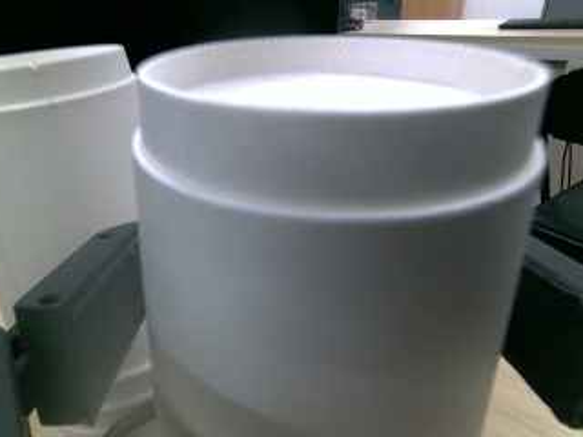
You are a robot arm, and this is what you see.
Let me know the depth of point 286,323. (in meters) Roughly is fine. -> around 0.06m
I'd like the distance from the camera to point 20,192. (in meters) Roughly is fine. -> around 0.11m
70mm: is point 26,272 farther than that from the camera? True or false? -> true
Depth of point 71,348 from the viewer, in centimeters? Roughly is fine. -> around 6cm
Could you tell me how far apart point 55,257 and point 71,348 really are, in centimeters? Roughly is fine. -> around 7cm
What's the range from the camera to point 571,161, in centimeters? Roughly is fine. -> around 121cm
